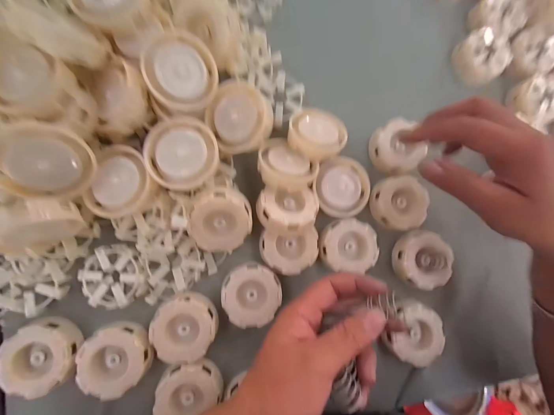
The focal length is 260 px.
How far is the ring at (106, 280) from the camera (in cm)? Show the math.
Endpoints: (77, 276), (144, 276)
Physical size ≈ 6.6 cm
Size in the image = 144 - 77 = 67 px
Distance from the camera = focal length × physical size / size in the image = 260 × 6.6 / 67 = 25.6 cm
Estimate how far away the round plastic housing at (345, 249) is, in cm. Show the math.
Endpoints: (319, 248), (379, 248)
Physical size ≈ 6.7 cm
Size in the image = 379 - 319 = 60 px
Distance from the camera = focal length × physical size / size in the image = 260 × 6.7 / 60 = 29.0 cm
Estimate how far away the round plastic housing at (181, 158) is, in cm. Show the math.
Endpoints: (142, 153), (219, 153)
Physical size ≈ 7.1 cm
Size in the image = 219 - 142 = 77 px
Distance from the camera = focal length × physical size / size in the image = 260 × 7.1 / 77 = 24.0 cm
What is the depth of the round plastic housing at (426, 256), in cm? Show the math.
Endpoints: (391, 260), (454, 260)
Physical size ≈ 7.2 cm
Size in the image = 454 - 391 = 63 px
Distance from the camera = focal length × physical size / size in the image = 260 × 7.2 / 63 = 29.7 cm
